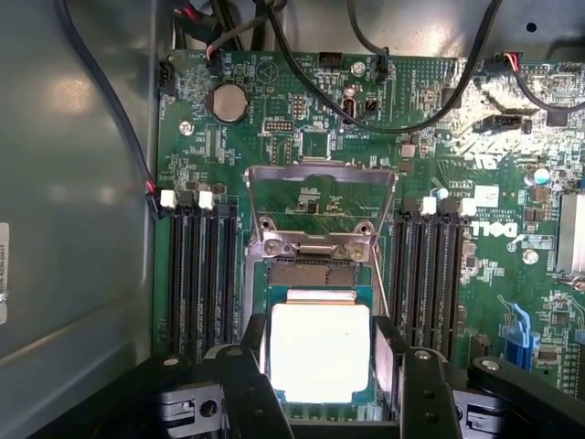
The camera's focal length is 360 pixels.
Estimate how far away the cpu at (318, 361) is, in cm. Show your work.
Actual span ≈ 4.3 cm
Edges: (318, 402), (320, 290)
Span in pixels = sqrt((320 - 318)^2 + (402 - 290)^2) = 112 px
Distance = focal length * actual span / span in pixels = 360 * 4.3 / 112 = 13.8 cm
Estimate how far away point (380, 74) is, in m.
0.190
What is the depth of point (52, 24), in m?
0.121
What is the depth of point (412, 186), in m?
0.202
